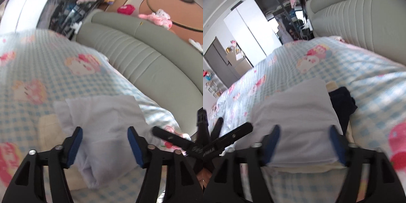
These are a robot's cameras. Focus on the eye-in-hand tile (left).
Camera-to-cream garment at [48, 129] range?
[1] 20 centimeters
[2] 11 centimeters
[1] 20 centimeters
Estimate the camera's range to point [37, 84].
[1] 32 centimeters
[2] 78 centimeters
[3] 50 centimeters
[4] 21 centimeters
[1] 32 centimeters
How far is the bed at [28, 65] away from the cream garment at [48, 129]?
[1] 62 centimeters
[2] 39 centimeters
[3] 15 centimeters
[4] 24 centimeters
[2] 39 centimeters
